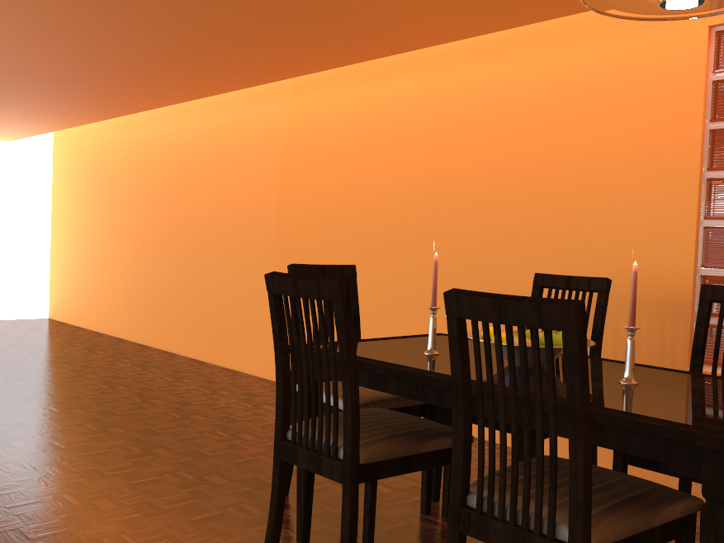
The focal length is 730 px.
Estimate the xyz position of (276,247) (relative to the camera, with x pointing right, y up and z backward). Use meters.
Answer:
(-0.53, 0.15, -4.54)

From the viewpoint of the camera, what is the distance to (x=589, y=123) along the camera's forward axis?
301 cm

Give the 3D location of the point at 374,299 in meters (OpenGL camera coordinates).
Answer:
(0.07, -0.15, -3.91)

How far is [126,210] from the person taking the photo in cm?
605

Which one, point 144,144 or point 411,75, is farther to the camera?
point 144,144

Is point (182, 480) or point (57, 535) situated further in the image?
point (182, 480)

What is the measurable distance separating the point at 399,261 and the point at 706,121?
5.24ft

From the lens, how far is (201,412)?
3665 millimetres

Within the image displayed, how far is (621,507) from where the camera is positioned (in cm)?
136

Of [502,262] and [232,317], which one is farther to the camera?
[232,317]

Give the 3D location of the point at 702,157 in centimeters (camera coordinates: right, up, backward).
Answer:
(124, 42, -269)

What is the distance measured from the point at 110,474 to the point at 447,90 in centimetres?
228

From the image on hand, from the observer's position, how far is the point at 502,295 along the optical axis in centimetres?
130

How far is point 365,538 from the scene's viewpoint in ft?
7.01

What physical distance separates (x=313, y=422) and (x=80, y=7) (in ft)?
6.19

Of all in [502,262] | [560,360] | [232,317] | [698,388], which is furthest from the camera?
[232,317]

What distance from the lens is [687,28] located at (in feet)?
8.93

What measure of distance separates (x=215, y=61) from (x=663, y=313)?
89.4 inches

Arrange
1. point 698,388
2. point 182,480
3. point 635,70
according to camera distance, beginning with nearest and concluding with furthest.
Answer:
point 698,388 < point 182,480 < point 635,70

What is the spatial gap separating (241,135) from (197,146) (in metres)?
0.56

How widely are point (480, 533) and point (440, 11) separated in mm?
1867

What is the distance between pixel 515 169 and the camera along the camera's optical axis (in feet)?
10.7

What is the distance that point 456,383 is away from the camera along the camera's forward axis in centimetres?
141
